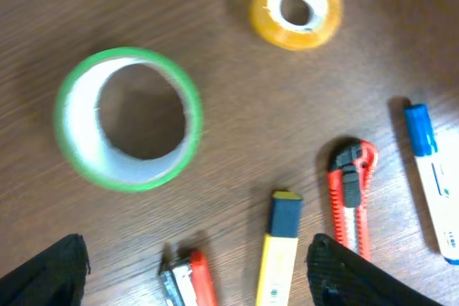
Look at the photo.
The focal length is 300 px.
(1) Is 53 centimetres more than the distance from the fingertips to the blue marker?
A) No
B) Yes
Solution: B
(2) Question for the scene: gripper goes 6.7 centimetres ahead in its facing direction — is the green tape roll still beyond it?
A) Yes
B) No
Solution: A
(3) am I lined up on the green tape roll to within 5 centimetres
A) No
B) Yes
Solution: A
